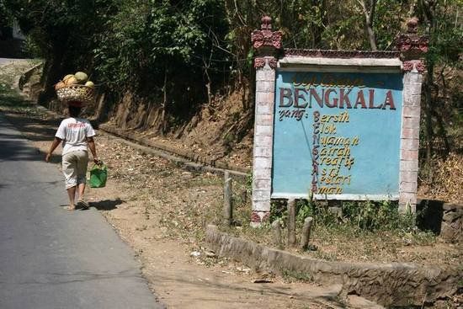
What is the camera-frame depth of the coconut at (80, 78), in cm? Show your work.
Opposite edges: (74, 76), (88, 76)
Real size across the view ≈ 21.4 cm
Size in pixels = 88 - 74 = 14 px
Focal length ≈ 670 px
Depth = focal length · real size / size in pixels = 670 · 21.4 / 14 = 1024.1 cm
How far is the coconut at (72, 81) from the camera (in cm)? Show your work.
Opposite edges: (64, 81), (78, 81)
Real size across the view ≈ 20.8 cm
Size in pixels = 78 - 64 = 14 px
Depth = focal length · real size / size in pixels = 670 · 20.8 / 14 = 995.4 cm
